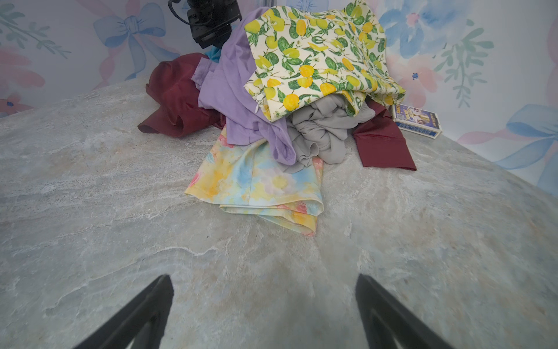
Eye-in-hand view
1. Can you confirm the lavender cloth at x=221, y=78 lies to the right of the end effector? Reply YES or NO.
NO
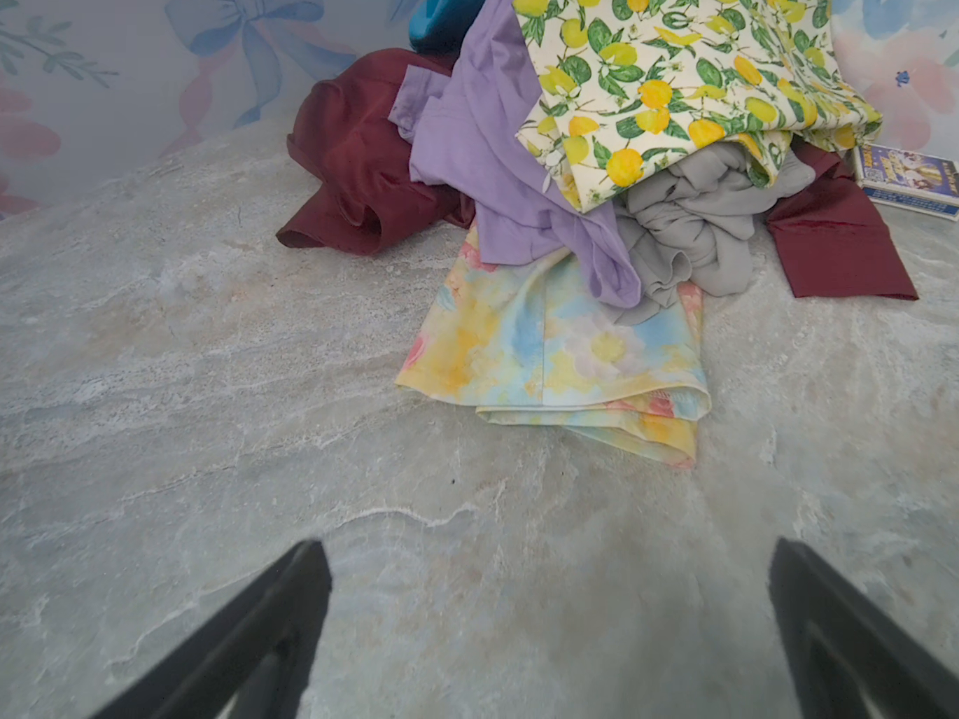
2. Can you confirm the cloth at x=522, y=349 lies to the right of the end effector? Reply YES or NO.
NO
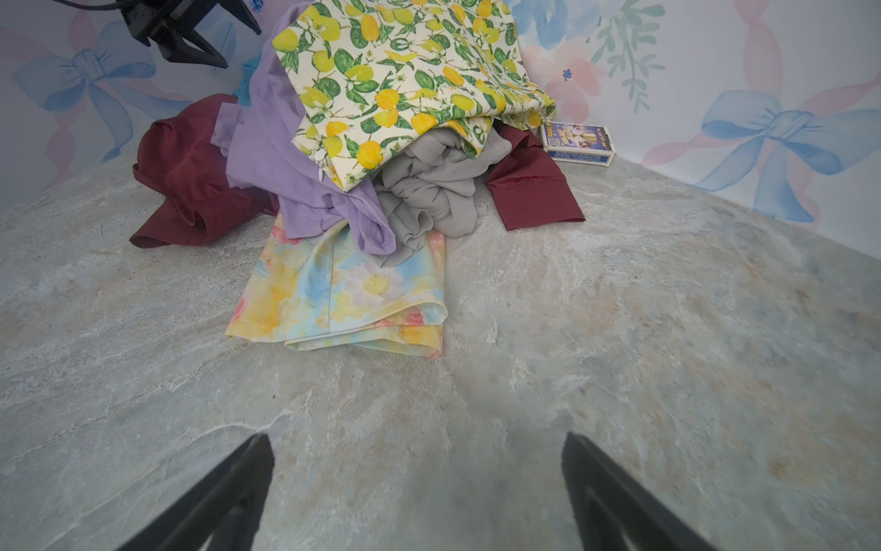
3. Can you confirm the lavender cloth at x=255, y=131 lies to the right of the end effector? Reply YES or NO.
NO
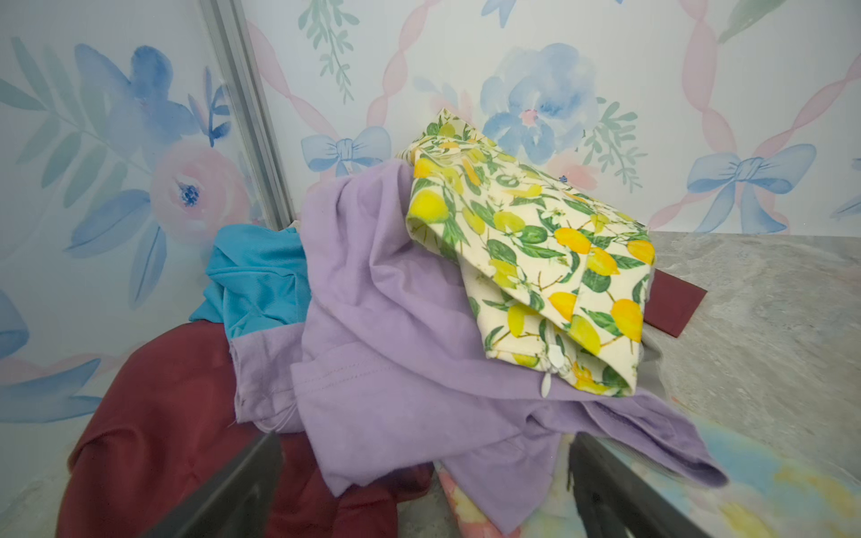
4. Can you confirm the lavender cloth at x=396, y=389 lies to the right of the end effector? Reply YES or NO.
NO
